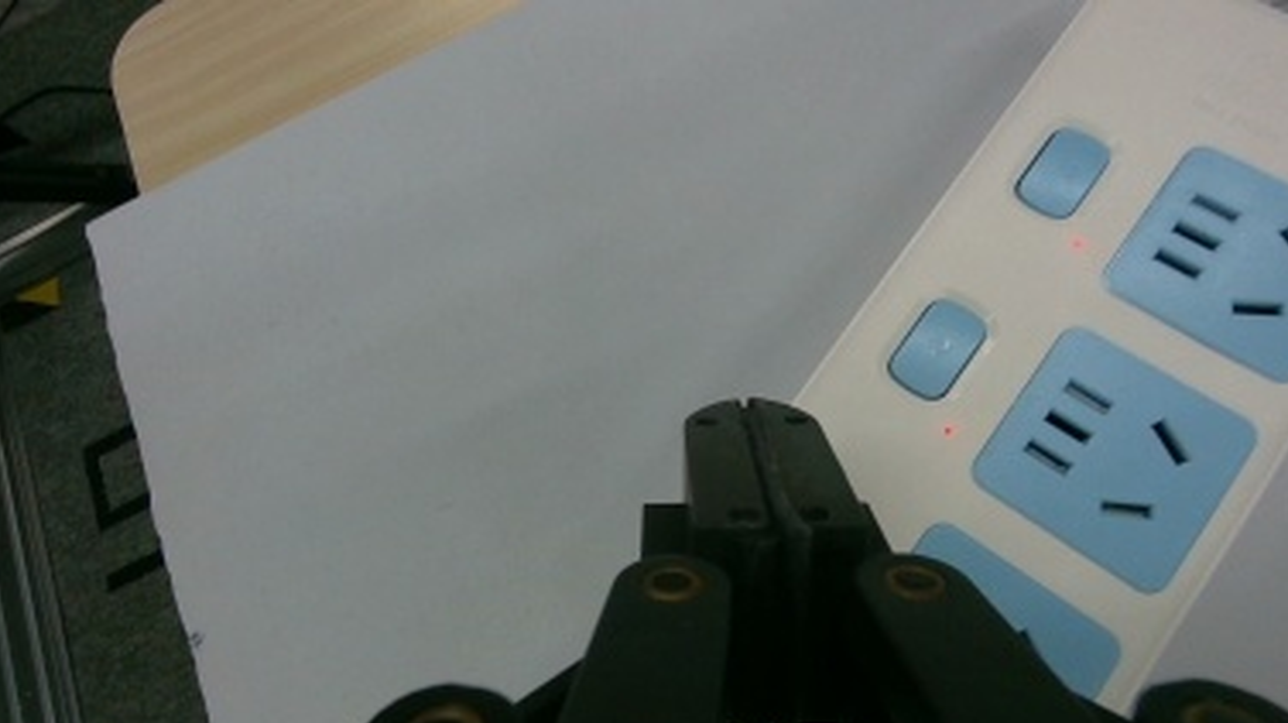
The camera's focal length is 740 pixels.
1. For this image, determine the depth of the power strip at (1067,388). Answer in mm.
126 millimetres
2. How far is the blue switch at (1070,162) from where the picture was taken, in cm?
13.7 centimetres
